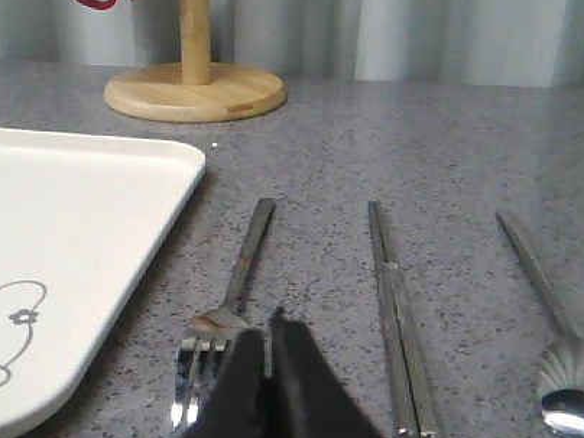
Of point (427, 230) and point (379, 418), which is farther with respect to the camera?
point (427, 230)

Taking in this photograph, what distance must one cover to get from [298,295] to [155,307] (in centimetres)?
6.3

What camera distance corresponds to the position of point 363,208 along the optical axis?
1.321 feet

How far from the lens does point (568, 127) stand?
0.544 meters

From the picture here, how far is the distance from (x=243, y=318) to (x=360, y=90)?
0.368 meters

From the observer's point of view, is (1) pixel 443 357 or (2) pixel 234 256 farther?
(2) pixel 234 256

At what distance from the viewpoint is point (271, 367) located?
0.335 feet

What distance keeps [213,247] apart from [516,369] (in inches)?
5.95

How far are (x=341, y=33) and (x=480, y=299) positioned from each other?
1.284ft

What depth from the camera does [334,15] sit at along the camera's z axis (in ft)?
2.122

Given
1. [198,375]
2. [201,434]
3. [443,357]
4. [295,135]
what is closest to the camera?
[201,434]

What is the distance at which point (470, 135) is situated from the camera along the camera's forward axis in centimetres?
52.3

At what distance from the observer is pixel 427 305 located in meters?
0.314

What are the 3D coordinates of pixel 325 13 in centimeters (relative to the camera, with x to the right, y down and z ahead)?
(3.1, -18.9, 64.8)

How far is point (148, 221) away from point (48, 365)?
0.401ft

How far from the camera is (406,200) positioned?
41.5 centimetres

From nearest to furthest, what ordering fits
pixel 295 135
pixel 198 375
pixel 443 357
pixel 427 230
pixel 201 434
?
pixel 201 434, pixel 198 375, pixel 443 357, pixel 427 230, pixel 295 135

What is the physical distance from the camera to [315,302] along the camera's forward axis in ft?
1.026

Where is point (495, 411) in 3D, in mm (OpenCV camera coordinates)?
(70, 67, 257)

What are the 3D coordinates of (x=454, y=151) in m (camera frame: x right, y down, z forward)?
(0.111, -0.047, 0.493)

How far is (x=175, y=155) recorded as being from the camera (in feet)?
1.454

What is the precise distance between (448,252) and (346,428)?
0.935 feet

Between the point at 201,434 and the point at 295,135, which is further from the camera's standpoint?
the point at 295,135
